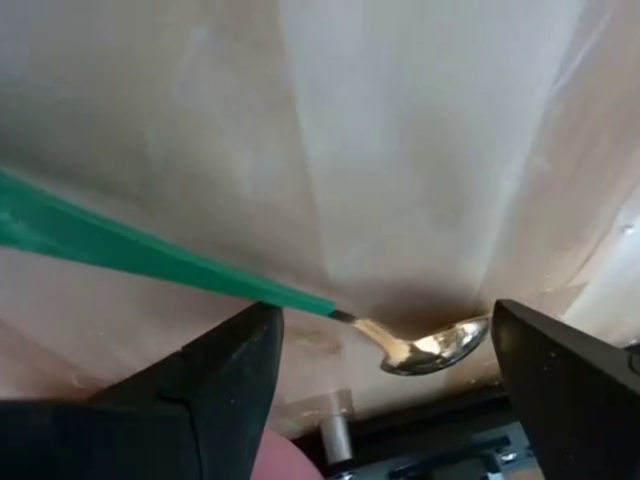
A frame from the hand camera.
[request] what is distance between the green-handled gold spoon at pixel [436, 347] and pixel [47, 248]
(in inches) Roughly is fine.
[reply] around 4 in
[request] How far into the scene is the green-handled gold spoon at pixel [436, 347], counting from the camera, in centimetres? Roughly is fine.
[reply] around 14 cm
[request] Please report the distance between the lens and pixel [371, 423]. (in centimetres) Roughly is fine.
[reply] around 21 cm
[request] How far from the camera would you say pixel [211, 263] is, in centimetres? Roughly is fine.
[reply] around 9 cm
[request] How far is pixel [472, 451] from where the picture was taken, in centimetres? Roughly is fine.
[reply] around 21 cm
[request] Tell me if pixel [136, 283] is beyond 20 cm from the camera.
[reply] no
